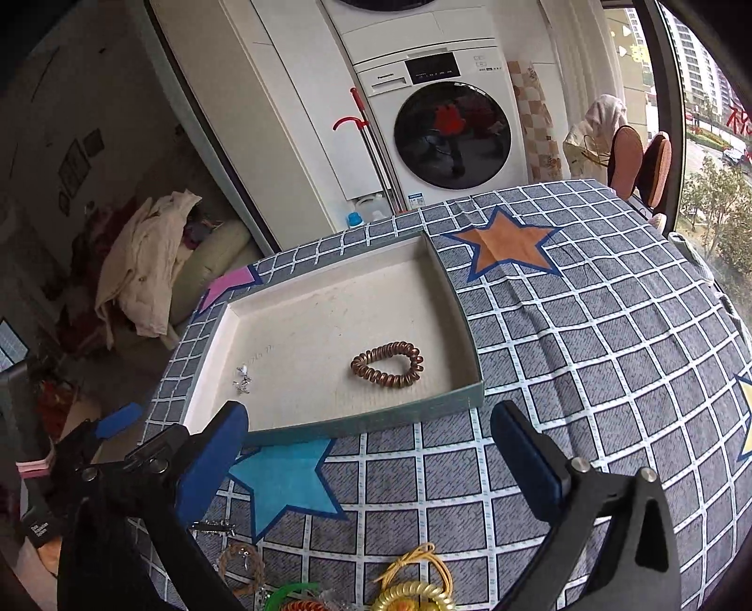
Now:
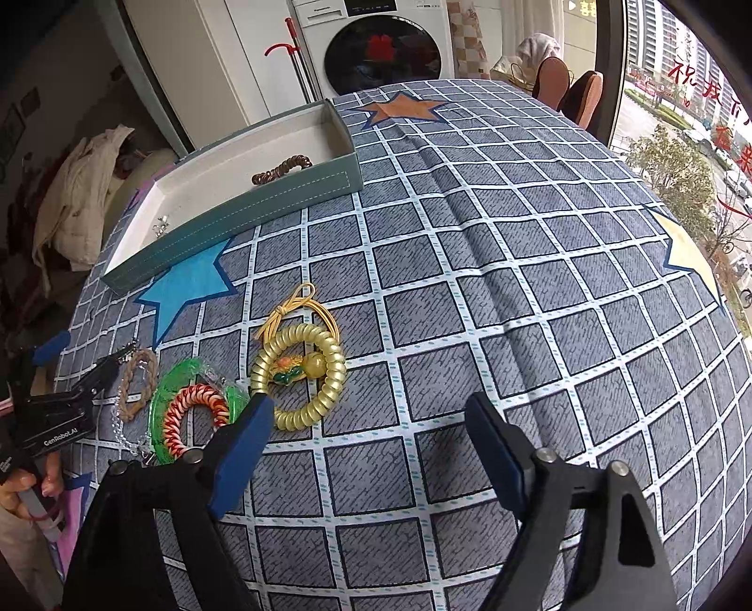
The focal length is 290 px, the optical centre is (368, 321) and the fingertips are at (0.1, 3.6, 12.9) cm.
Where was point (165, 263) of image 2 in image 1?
[254, 444]
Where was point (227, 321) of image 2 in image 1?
[339, 548]
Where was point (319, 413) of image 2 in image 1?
out of view
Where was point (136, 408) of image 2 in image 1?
[243, 592]
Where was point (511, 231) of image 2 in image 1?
[621, 472]
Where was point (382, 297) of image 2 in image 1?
[495, 555]
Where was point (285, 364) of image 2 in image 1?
[402, 607]
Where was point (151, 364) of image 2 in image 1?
[253, 557]
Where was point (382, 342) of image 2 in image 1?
[488, 595]
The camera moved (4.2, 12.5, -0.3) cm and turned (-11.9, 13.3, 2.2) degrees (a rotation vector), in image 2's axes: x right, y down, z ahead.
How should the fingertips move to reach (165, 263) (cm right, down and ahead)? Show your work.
Match in image 1: (254, 444)
Lens distortion: too large to triangulate
Depth by eye ≈ 22.3 cm
Right of the camera ≈ -19.4 cm
Down from the camera ≈ -5.5 cm
From the fingertips = (right, down, depth) - fingertips = (-19.4, -5.5, 22.3) - (0.1, 3.6, 12.9) = (-19.5, -9.1, 9.4) cm
Between the fingers? no
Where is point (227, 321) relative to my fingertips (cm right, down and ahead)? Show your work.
Match in image 1: (339, 548)
Lens distortion: too large to triangulate
Depth by eye ≈ 18.0 cm
Right of the camera ≈ -9.6 cm
Down from the camera ≈ 0.0 cm
From the fingertips = (right, down, depth) - fingertips = (-9.6, 0.0, 18.0) - (0.1, 3.6, 12.9) = (-9.7, -3.6, 5.1) cm
Between the fingers? no
